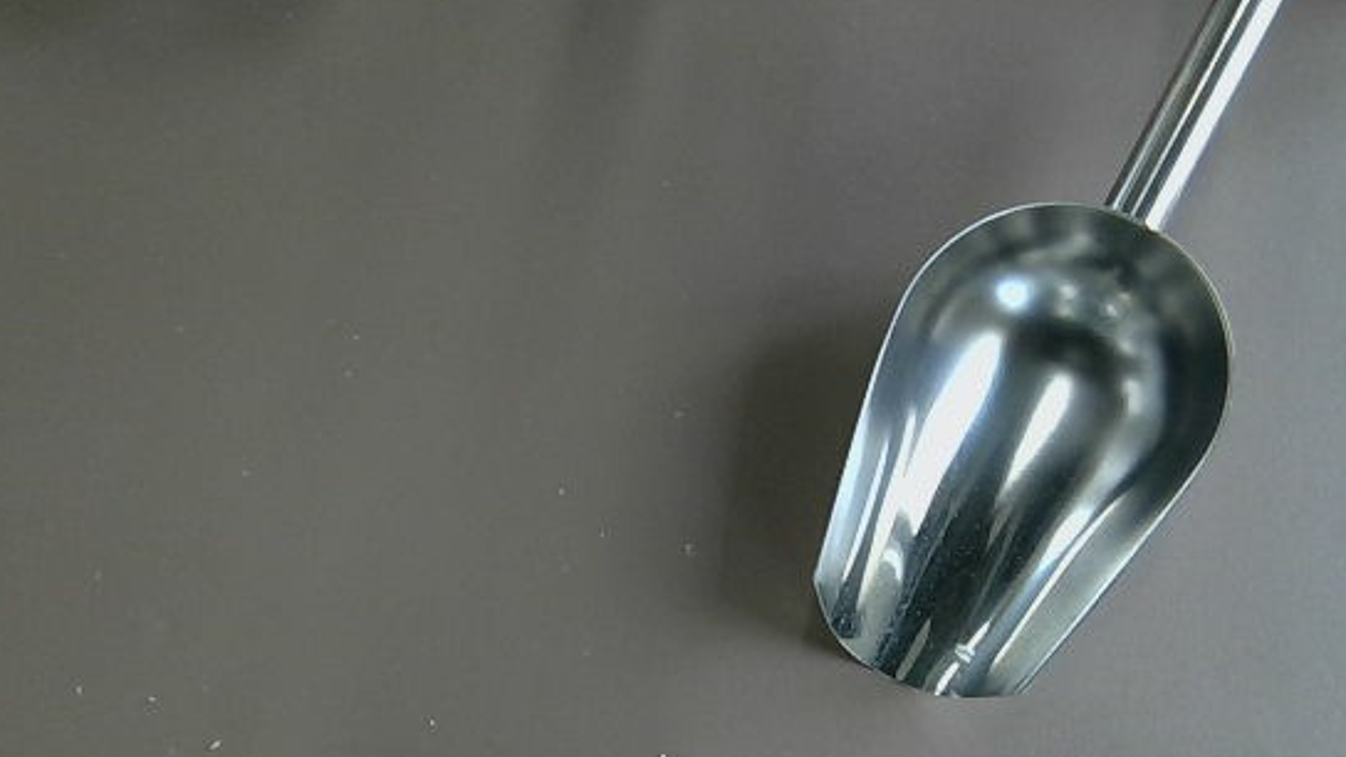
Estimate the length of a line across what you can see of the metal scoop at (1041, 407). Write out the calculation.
Actual span ≈ 19.2 cm
Opposite edges: (929, 689), (1176, 71)
Span in pixels = sqrt((1176 - 929)^2 + (689 - 71)^2) = 666 px
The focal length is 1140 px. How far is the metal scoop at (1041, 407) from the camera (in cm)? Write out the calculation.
Depth = focal length * actual span / span in pixels = 1140 * 19.2 / 666 = 32.9 cm
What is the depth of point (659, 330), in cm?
36.3
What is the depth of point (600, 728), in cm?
34.2
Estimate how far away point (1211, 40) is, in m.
0.324
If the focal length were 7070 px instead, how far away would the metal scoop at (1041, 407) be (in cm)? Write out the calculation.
Depth = focal length * actual span / span in pixels = 7070 * 19.2 / 666 = 203.8 cm
